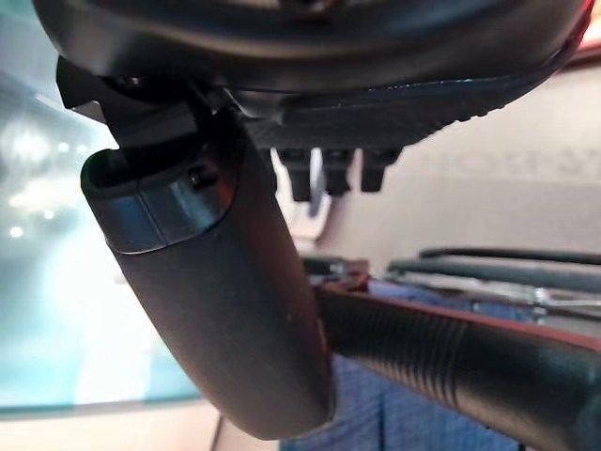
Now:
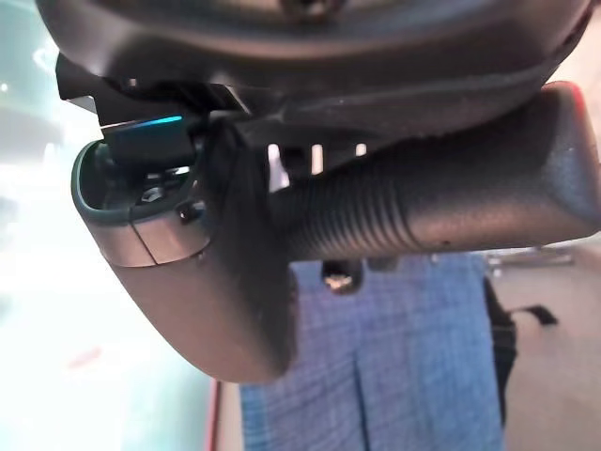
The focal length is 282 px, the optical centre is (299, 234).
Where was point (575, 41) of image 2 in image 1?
on the gripper
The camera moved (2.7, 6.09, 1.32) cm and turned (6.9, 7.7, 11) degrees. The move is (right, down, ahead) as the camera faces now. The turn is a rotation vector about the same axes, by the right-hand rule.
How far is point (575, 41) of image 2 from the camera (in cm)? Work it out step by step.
Same point in image 1: it moves with the camera, so can't triangulate
Depth by eye ≈ 4.5 cm
